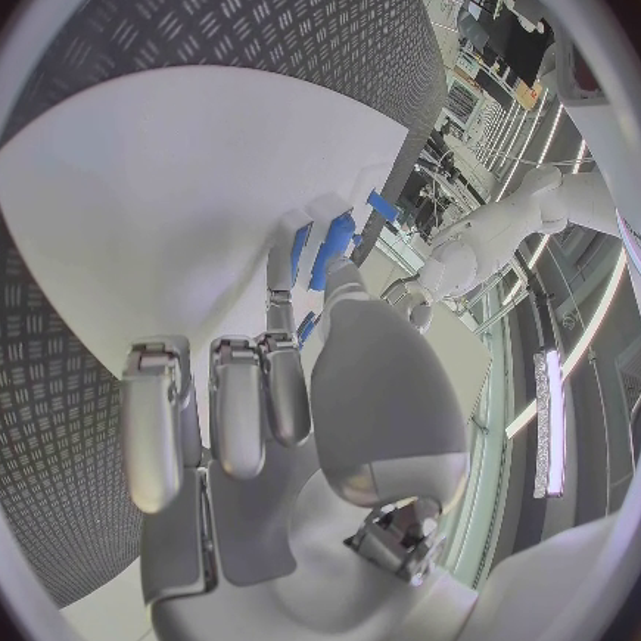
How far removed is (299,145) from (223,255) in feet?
0.228

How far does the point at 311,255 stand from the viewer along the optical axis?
0.172 metres

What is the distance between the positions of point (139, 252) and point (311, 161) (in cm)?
11.1

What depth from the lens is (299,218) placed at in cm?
13.2

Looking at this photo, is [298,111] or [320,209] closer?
[298,111]

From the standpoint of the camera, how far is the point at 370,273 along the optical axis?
108.8 centimetres

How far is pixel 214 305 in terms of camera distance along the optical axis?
11.8cm

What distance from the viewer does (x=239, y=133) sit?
0.217 feet

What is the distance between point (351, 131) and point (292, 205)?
7.4 cm

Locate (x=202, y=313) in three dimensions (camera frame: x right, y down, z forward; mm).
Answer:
(-74, -4, 111)

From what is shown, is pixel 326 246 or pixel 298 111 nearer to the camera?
pixel 298 111

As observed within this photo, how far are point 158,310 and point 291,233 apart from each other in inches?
3.54

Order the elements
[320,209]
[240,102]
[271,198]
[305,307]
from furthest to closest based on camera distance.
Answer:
[305,307], [320,209], [271,198], [240,102]

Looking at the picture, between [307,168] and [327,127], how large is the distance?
1.09 inches

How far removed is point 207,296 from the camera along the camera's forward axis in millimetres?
108

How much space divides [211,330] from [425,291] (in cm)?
38.4

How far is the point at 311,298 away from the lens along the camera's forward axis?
1.041ft

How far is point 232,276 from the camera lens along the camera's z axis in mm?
118

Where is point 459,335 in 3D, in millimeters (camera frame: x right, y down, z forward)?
(887, 77, 1095)

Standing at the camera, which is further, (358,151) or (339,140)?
(358,151)

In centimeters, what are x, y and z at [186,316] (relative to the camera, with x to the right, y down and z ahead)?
(-7.8, -0.2, 10.0)

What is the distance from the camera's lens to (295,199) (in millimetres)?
128

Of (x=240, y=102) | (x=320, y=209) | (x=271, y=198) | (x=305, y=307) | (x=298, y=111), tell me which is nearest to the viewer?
(x=240, y=102)
